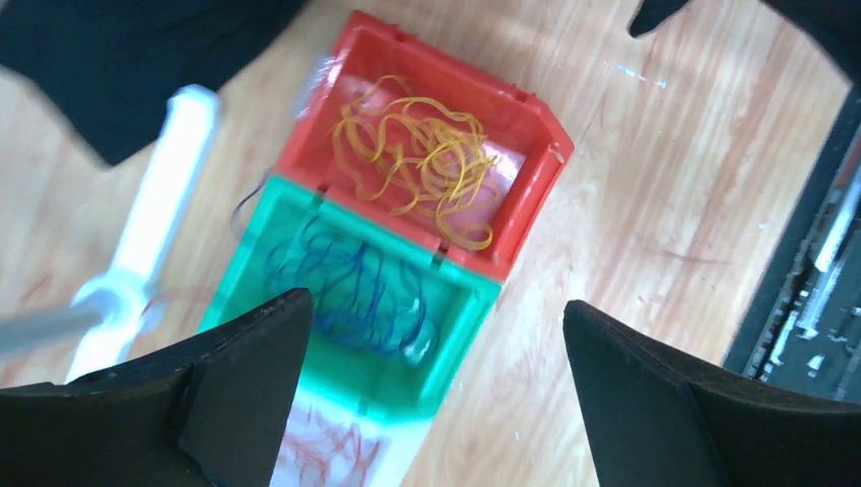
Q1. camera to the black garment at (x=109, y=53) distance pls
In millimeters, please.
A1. Estimated at 320 mm.

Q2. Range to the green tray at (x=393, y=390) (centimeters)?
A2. 33.4 cm, roughly.

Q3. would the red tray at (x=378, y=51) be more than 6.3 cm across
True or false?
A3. True

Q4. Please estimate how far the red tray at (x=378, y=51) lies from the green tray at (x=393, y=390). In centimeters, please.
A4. Looks like 24.7 cm.

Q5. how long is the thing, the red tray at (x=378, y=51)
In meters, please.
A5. My estimate is 0.182 m.

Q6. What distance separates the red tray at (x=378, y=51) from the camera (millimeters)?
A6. Maybe 302 mm.

